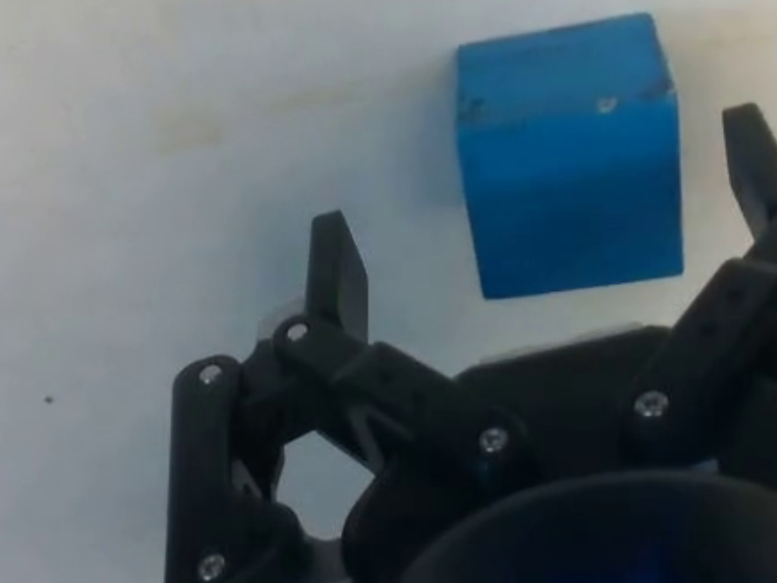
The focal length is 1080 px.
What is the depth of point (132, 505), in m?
0.396
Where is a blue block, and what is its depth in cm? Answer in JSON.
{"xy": [566, 111], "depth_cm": 24.2}
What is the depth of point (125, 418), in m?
0.369
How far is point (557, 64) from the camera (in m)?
0.262
